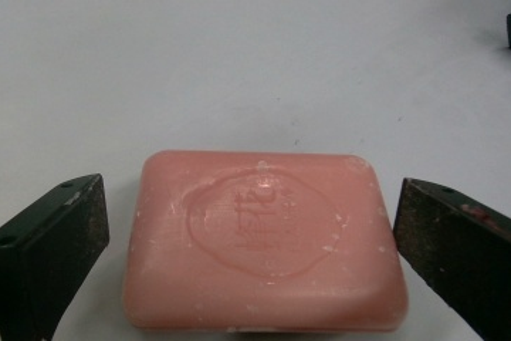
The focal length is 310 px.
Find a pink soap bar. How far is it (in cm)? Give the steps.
Position in the image: (263, 255)
Edge pixels: (130, 239), (394, 244)
Span in the image = sqrt((394 - 130)^2 + (244 - 239)^2) = 264 px
Actual span: about 7.4 cm
Depth = focal length * actual span / span in the image = 310 * 7.4 / 264 = 8.7 cm
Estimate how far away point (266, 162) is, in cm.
9.6
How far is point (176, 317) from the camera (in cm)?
7.9
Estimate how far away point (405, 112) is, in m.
0.147
